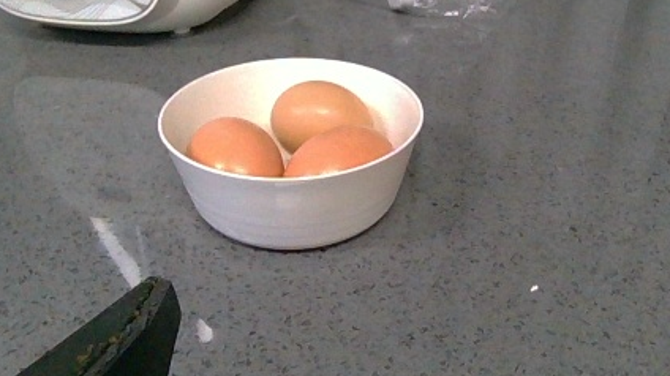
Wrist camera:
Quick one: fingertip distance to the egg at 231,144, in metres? 0.182
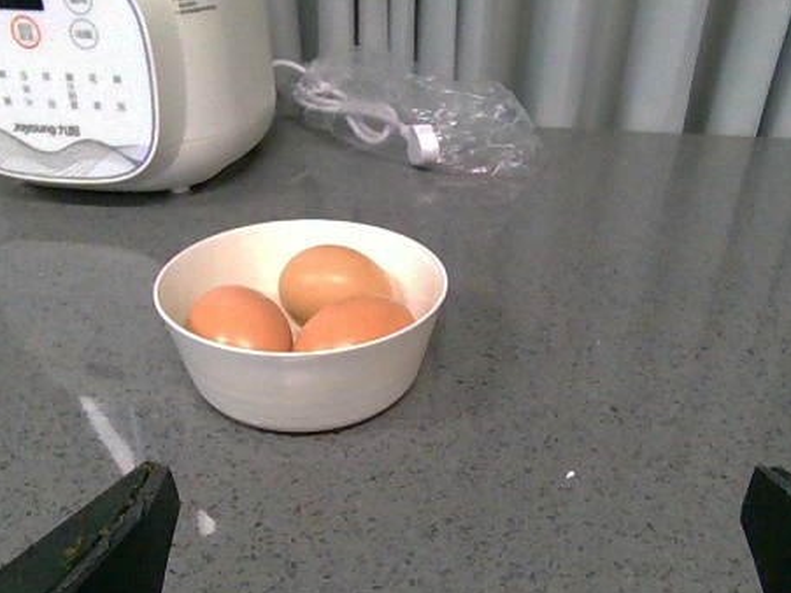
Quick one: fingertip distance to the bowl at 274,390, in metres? 0.157
